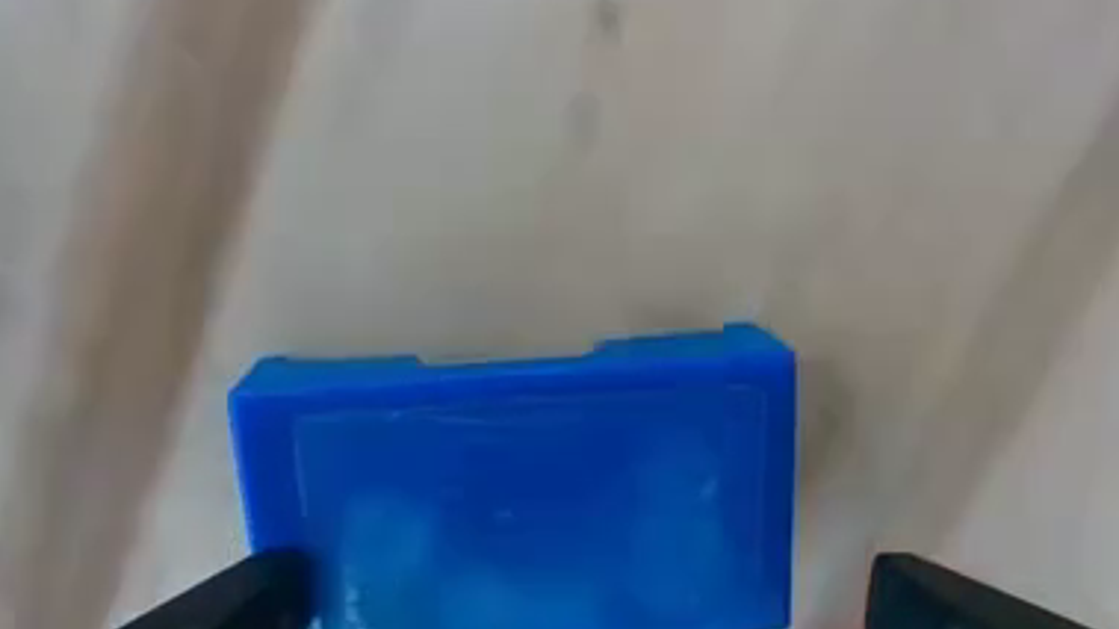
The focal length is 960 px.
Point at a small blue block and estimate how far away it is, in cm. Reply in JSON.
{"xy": [535, 506], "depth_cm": 10.7}
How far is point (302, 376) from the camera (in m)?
0.11
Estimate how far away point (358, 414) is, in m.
0.10
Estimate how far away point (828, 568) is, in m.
0.13
